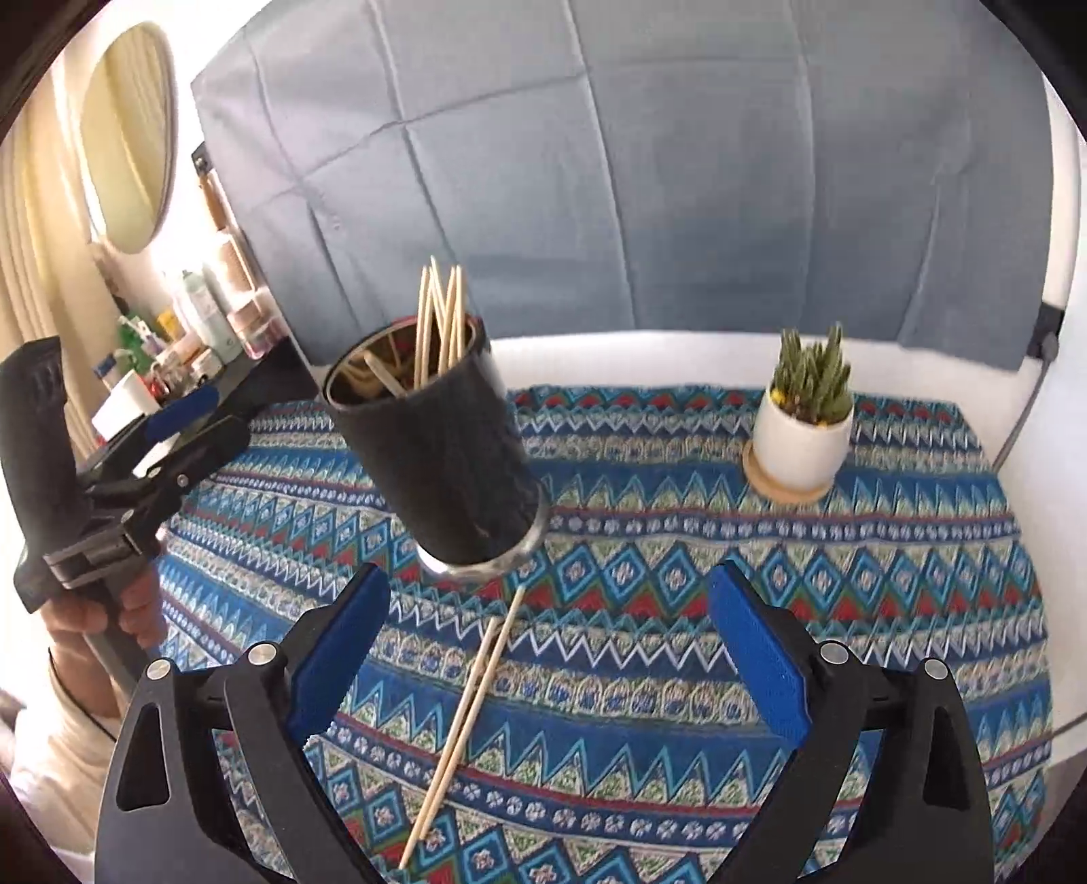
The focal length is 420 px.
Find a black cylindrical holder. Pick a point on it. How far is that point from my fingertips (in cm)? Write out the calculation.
Where the fingertips would meet: at (545, 568), depth ≈ 12.9 cm
Black cylindrical holder: at (443, 455), depth ≈ 22.6 cm
Ahead = object depth - fingertip depth = 22.6 - 12.9 = 9.7 cm
Right of the fingertips ≈ -5.5 cm
Down from the fingertips ≈ -3.5 cm
Straight-line distance = sqrt(ahead^2 + right^2 + down^2) = sqrt(9.7^2 + (-5.5)^2 + (-3.5)^2) = 11.7 cm
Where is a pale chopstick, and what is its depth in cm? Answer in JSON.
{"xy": [492, 627], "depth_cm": 26.4}
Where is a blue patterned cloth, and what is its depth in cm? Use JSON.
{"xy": [624, 756], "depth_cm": 18.8}
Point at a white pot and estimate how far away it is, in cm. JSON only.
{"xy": [802, 455], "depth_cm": 25.0}
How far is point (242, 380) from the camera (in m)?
0.563
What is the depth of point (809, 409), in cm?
24.8
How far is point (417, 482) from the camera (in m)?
0.235
